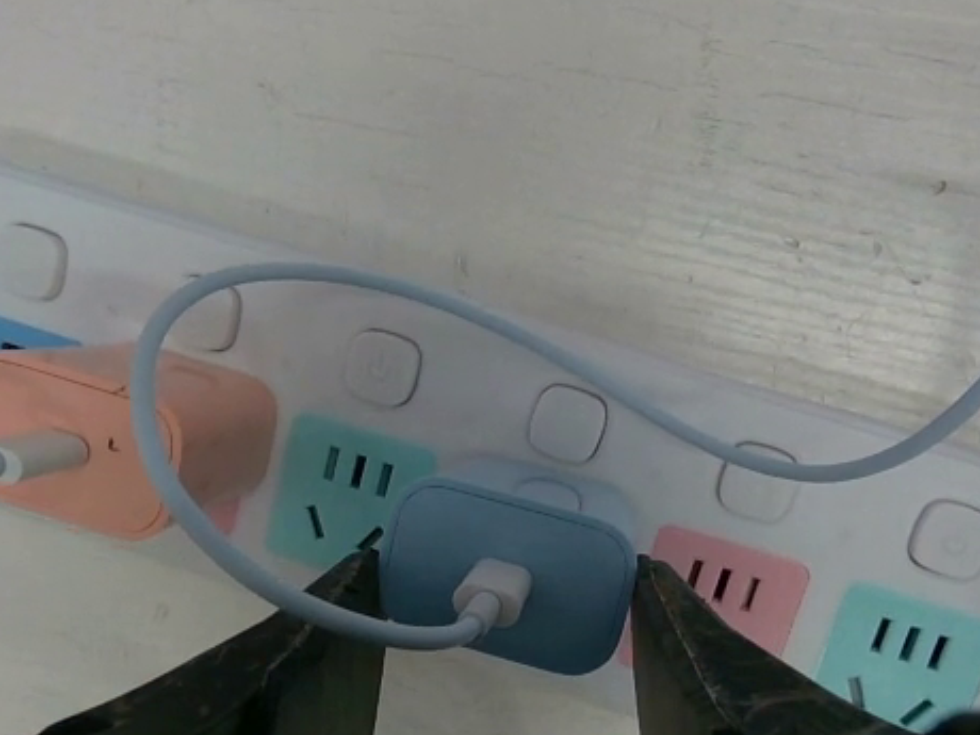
Is the power strip at (661, 444) on the gripper's right or left side?
=> Right
how far is the blue plug at (535, 546) away from the gripper tips
=> 1.5cm
depth of the power strip at (661, 444)
=> 17.3cm
